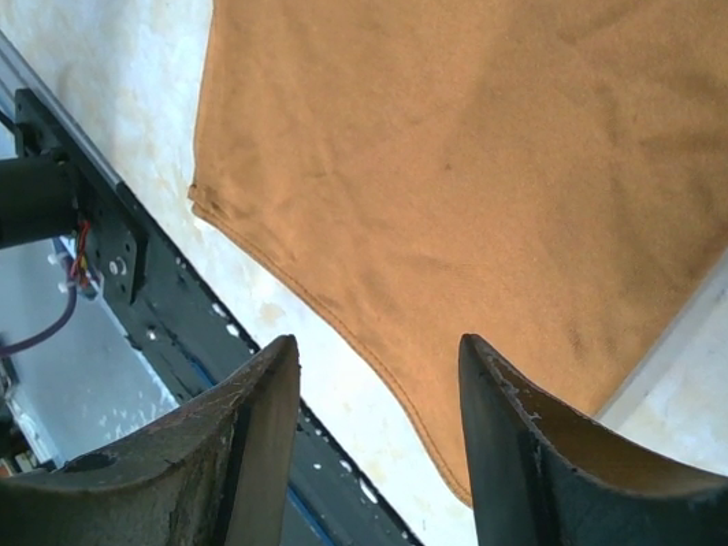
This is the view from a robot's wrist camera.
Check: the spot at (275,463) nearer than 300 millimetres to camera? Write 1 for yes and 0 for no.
1
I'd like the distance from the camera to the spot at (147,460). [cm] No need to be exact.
8 centimetres
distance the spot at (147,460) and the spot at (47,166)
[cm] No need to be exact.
42 centimetres
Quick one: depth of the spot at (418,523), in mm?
292 millimetres
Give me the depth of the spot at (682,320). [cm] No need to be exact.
17 centimetres
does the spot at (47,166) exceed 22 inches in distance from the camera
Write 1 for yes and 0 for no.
0
